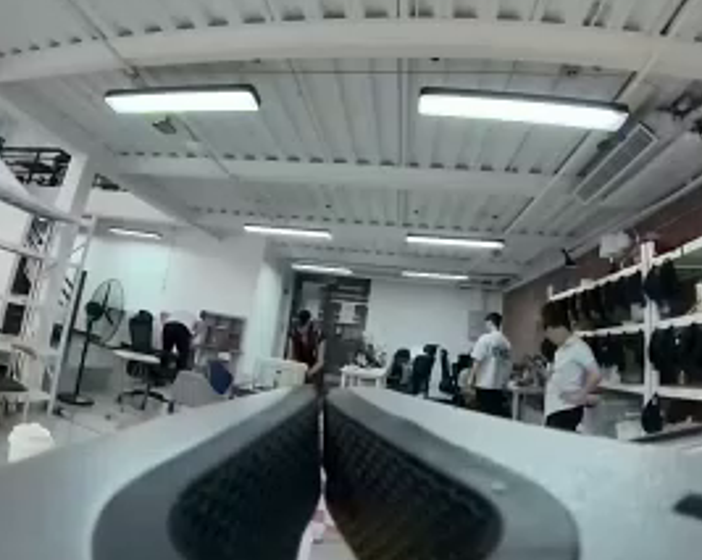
The picture puts pixel 77,9 at a depth of 1.77 metres.
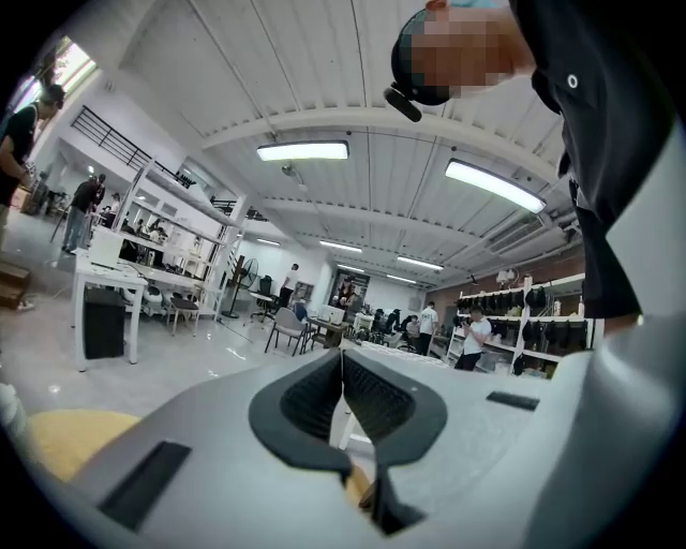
The picture puts pixel 371,176 at a depth of 2.16 metres.
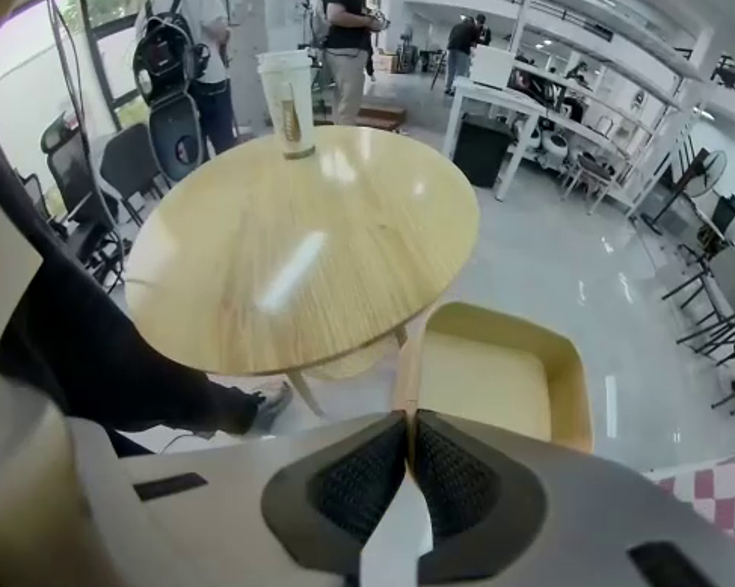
The picture puts pixel 524,230 at a depth of 1.34 metres.
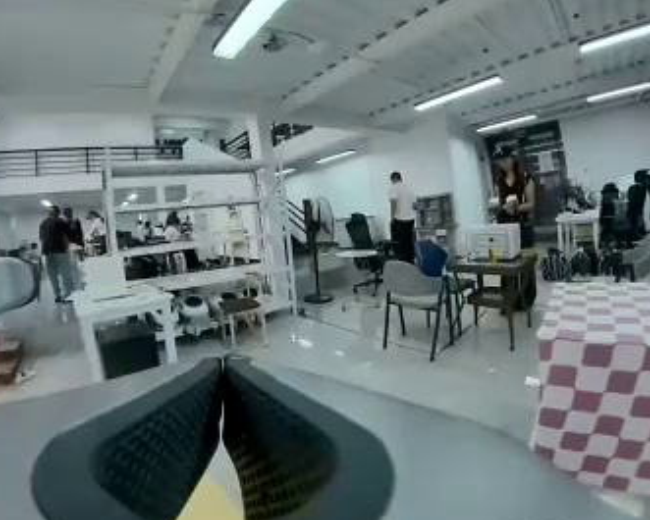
The picture puts pixel 189,6 at a depth of 1.47 metres.
